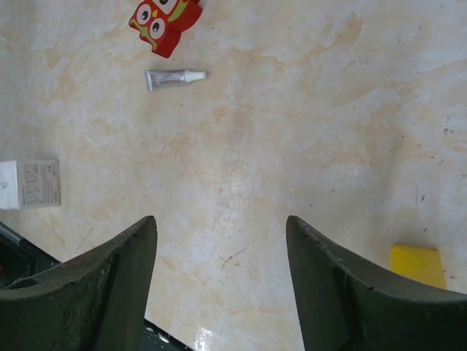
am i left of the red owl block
no

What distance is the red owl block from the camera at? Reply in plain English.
About 26.7 centimetres.

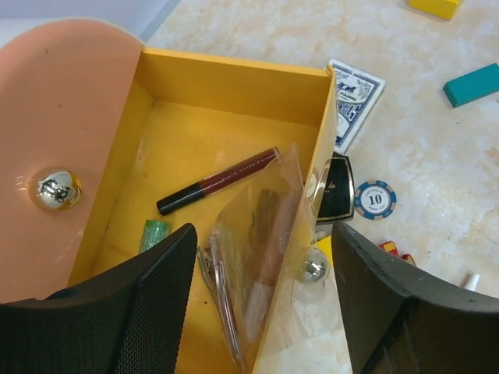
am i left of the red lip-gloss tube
no

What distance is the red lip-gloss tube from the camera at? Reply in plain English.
About 26.0 centimetres.

